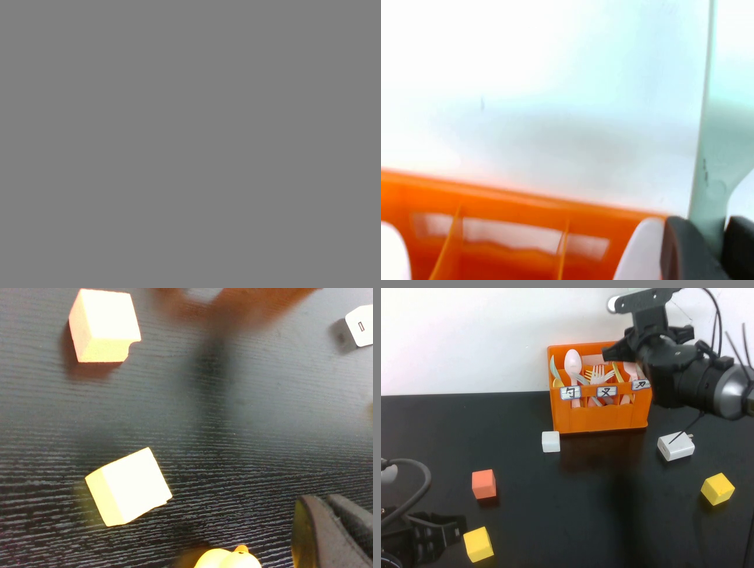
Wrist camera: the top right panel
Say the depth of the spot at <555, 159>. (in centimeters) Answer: Roughly 24.1 centimeters.
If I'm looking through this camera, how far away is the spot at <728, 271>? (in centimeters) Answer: Maybe 11.1 centimeters.
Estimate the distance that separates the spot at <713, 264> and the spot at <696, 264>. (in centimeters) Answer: The distance is about 0.4 centimeters.
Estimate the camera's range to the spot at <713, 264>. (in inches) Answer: Looks like 3.4 inches.
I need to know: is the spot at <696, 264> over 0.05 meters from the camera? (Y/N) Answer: Y
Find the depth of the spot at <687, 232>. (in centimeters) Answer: Around 10.1 centimeters.
